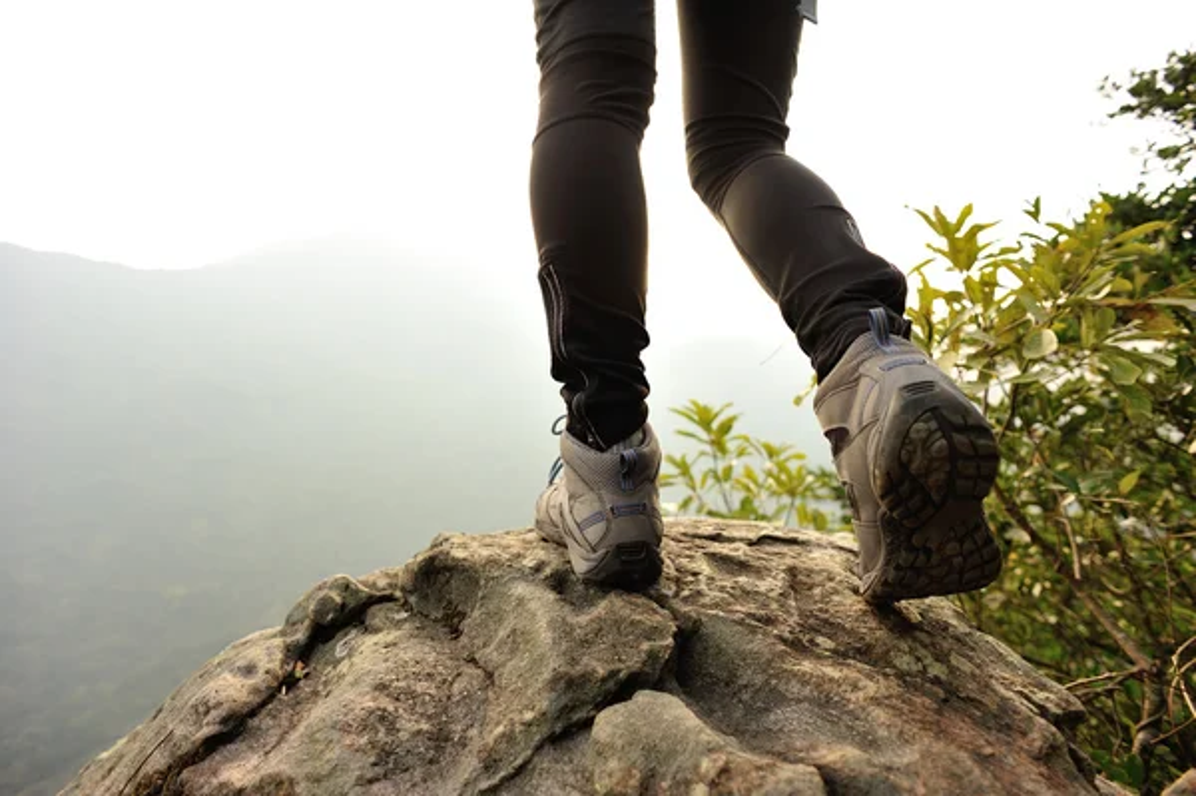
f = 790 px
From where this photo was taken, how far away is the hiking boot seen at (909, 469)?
Approx. 552 mm
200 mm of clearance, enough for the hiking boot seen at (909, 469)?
Yes
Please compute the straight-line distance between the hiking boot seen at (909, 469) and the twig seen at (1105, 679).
Approx. 577 mm
